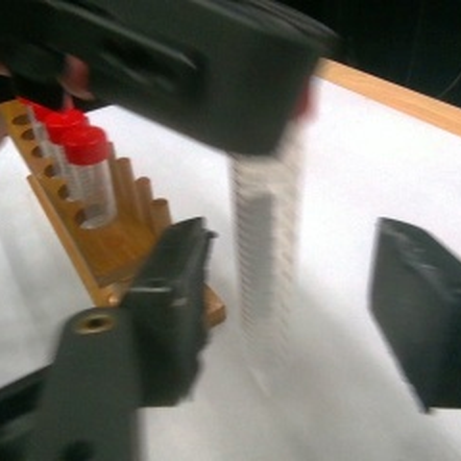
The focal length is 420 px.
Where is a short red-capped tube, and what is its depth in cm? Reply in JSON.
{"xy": [87, 146], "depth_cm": 19.3}
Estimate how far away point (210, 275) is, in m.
0.30
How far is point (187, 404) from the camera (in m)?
0.23
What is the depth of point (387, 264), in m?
0.10
